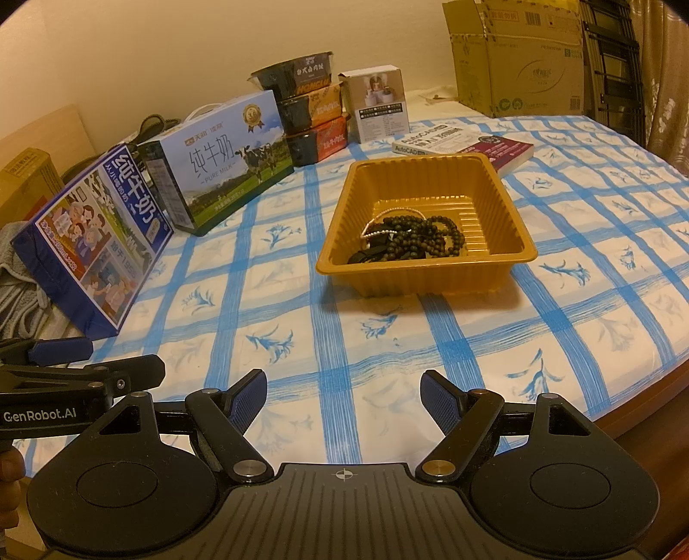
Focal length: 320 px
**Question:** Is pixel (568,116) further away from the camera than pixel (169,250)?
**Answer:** yep

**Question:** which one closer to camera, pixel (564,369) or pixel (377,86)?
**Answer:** pixel (564,369)

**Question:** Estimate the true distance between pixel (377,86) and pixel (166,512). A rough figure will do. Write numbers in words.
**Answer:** eighty centimetres

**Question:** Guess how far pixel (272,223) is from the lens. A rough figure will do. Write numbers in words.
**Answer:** fifty-one centimetres

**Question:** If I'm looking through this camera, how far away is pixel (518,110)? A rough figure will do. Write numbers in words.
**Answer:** seventy-five centimetres

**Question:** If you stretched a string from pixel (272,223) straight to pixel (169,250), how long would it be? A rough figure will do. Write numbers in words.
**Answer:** twenty-one centimetres

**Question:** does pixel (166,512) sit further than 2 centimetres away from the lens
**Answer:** yep

